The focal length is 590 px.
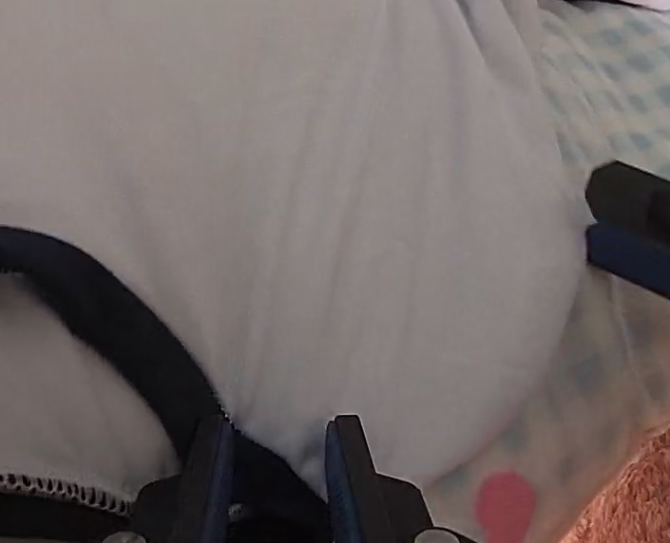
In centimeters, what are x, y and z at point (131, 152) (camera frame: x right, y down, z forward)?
(-4.3, -2.6, 11.9)

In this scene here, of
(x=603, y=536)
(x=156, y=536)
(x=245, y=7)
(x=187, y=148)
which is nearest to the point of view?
(x=156, y=536)

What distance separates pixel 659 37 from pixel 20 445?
0.442 metres

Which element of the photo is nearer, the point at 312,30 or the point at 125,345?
the point at 125,345

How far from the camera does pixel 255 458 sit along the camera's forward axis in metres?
0.115

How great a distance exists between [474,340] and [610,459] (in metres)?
0.105

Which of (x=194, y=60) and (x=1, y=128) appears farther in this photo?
(x=194, y=60)

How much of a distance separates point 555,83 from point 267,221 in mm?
189

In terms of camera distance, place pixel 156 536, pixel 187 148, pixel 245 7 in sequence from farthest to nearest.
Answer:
pixel 245 7 → pixel 187 148 → pixel 156 536

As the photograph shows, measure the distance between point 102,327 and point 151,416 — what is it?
0.064 ft

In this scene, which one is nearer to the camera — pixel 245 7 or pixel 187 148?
pixel 187 148

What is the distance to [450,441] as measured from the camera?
148 millimetres

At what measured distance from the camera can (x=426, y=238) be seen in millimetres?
159

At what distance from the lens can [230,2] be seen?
15.1 centimetres

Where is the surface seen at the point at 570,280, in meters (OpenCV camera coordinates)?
(0.080, 0.003, 0.188)

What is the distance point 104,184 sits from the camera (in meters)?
0.113

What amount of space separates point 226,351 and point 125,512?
40mm

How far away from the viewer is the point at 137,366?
4.09 inches

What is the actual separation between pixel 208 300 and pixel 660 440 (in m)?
0.262

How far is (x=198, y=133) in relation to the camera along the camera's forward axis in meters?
0.130

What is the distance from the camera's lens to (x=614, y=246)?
19.2 centimetres

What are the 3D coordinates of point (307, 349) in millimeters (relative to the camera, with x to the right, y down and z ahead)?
(-6, 18, 131)

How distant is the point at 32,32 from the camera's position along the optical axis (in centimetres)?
11.2
